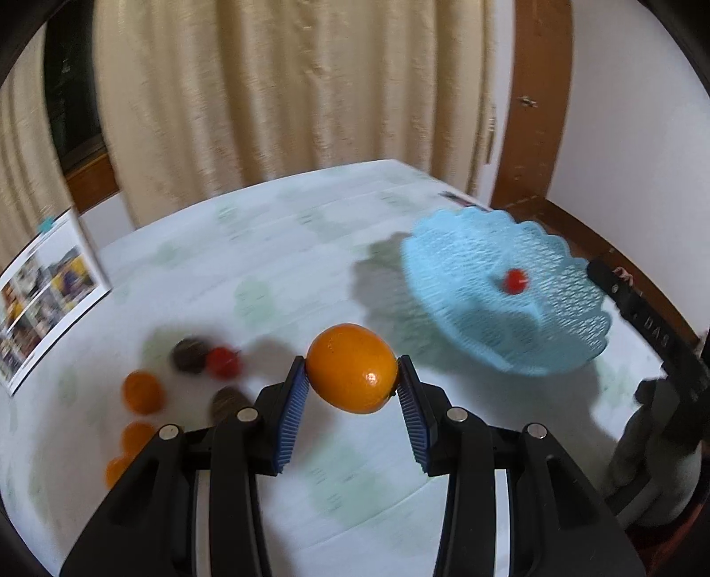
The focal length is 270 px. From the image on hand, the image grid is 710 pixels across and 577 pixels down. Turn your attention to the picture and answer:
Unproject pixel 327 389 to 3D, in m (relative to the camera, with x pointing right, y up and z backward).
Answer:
(-0.010, -0.039, -0.104)

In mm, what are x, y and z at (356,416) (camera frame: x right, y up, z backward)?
(3, -89, -181)

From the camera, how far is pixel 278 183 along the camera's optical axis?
0.440m

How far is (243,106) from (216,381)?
1.911 ft

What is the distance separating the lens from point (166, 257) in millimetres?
325

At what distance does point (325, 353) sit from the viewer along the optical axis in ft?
0.352

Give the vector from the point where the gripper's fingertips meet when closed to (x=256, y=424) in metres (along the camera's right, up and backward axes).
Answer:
(-0.029, -0.005, 0.059)

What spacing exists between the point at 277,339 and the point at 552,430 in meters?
0.250

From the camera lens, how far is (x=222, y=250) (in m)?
0.328

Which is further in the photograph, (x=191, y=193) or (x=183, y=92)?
(x=191, y=193)

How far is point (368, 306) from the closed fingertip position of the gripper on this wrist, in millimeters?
128

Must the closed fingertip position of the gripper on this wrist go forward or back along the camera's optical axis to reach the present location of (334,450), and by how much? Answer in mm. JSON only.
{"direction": "forward", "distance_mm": 32}

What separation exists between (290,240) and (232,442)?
0.298m

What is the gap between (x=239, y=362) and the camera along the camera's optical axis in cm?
20.1

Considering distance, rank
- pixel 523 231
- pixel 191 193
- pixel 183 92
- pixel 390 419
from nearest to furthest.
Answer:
pixel 390 419
pixel 523 231
pixel 183 92
pixel 191 193

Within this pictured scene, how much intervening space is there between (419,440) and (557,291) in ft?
0.868

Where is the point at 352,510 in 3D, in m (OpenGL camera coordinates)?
(0.000, -0.139, -0.132)

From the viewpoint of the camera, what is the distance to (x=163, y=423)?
0.546 feet

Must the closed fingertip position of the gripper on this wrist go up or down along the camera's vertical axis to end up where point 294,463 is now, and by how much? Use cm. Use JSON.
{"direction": "down", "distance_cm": 8.2}

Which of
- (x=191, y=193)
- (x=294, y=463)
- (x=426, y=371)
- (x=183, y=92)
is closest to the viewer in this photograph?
(x=294, y=463)

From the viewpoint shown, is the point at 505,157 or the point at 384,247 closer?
the point at 384,247

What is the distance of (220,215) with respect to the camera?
0.390 metres

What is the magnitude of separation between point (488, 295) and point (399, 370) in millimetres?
192

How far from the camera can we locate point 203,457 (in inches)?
2.40

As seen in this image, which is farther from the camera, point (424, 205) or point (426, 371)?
point (424, 205)

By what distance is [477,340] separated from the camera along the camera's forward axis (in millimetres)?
219

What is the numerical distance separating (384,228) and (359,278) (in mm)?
104
